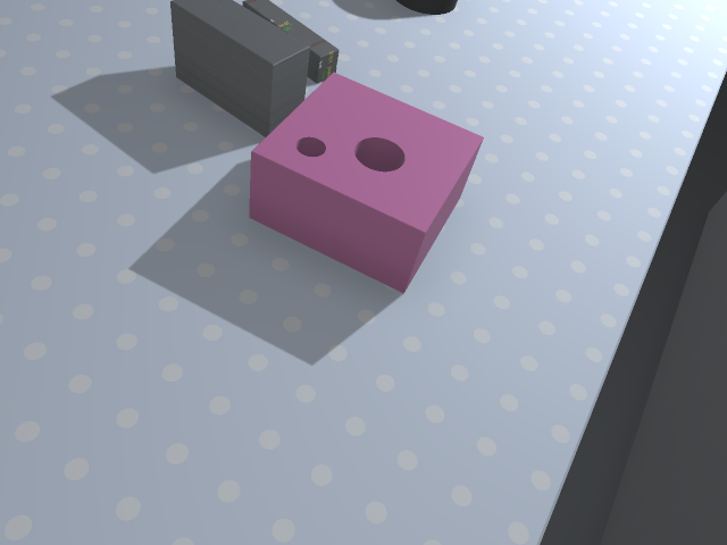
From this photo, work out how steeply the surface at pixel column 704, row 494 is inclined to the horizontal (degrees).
about 90 degrees
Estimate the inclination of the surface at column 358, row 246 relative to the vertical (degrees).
about 0 degrees
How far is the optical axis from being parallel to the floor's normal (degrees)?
about 40 degrees
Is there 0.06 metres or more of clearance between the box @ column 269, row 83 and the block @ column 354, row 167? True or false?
false
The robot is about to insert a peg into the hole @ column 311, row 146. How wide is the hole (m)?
about 0.02 metres
